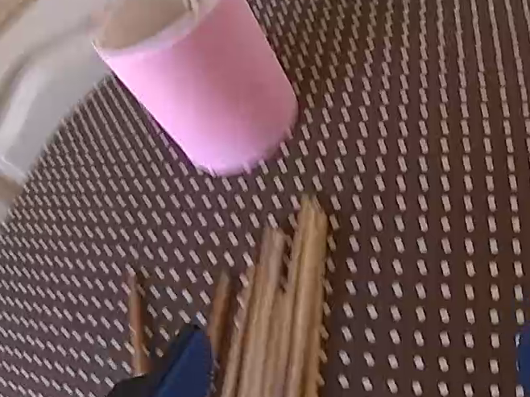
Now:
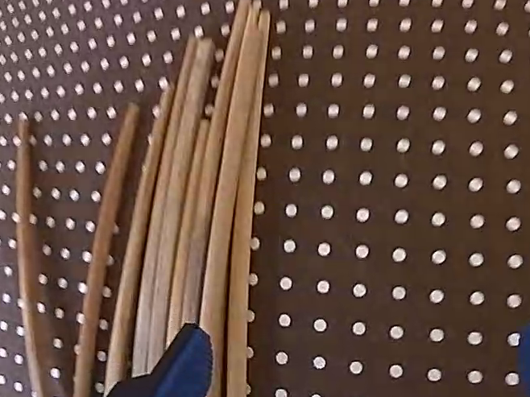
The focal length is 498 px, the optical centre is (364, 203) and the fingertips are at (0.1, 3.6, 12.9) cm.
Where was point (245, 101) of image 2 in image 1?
[311, 279]
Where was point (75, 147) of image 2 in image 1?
[178, 300]
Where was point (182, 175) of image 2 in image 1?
[267, 331]
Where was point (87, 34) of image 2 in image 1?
[180, 209]
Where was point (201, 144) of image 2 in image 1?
[280, 307]
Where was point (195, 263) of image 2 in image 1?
[278, 394]
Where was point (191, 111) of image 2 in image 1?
[271, 284]
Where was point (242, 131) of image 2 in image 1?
[311, 304]
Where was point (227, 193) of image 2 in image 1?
[301, 345]
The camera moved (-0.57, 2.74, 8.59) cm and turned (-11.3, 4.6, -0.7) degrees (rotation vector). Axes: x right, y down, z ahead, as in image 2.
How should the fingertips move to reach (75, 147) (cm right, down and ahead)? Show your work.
In image 1: (178, 300)
Lens distortion: too large to triangulate
Estimated depth ≈ 20.1 cm
Right of the camera ≈ -13.4 cm
Down from the camera ≈ -2.6 cm
Offset = (right, down, depth) - fingertips = (-13.4, -2.6, 20.1) - (0.1, 3.6, 12.9) = (-13.5, -6.2, 7.2) cm
Is that point where the fingertips would close? no
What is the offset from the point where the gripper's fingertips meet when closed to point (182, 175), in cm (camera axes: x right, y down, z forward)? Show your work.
In image 1: (267, 331)
Lens distortion: too large to triangulate
Estimated depth ≈ 18.0 cm
Right of the camera ≈ -6.9 cm
Down from the camera ≈ -1.1 cm
Offset = (right, down, depth) - fingertips = (-6.9, -1.1, 18.0) - (0.1, 3.6, 12.9) = (-7.0, -4.7, 5.1) cm
Is that point where the fingertips would close? no
